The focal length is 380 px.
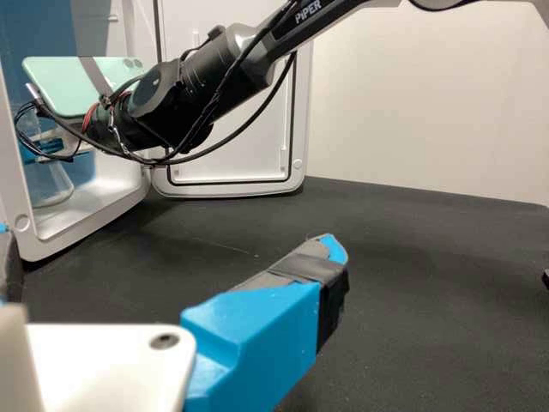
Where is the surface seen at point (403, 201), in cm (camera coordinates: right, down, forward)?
(23.1, -1.1, 67.7)

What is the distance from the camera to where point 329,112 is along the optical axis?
737 millimetres

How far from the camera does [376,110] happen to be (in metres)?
0.714

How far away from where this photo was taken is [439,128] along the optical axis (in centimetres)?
69.6

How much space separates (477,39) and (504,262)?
375mm

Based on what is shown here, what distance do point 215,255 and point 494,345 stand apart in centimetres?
30.5

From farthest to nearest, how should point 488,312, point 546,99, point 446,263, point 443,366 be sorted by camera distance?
point 546,99 > point 446,263 > point 488,312 > point 443,366

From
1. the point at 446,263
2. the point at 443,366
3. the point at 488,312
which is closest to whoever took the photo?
the point at 443,366

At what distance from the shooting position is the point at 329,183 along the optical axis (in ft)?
2.470

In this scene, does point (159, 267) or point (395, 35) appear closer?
point (159, 267)

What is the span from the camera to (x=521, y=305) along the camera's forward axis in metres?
0.405

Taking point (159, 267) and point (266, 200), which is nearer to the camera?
point (159, 267)

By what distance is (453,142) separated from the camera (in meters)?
0.698

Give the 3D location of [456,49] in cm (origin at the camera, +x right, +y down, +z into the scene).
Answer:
(30.6, -26.3, 64.7)

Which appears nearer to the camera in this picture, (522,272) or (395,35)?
(522,272)

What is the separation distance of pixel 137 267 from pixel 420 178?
538 mm

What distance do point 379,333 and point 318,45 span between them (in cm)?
53.8

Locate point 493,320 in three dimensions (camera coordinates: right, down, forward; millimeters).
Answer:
(216, 111, 381)

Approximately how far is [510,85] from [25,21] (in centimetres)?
75.1

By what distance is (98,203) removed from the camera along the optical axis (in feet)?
1.791

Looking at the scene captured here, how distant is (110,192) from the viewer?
590 millimetres

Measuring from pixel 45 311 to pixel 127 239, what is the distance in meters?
0.151

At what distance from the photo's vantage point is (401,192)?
72.0 centimetres
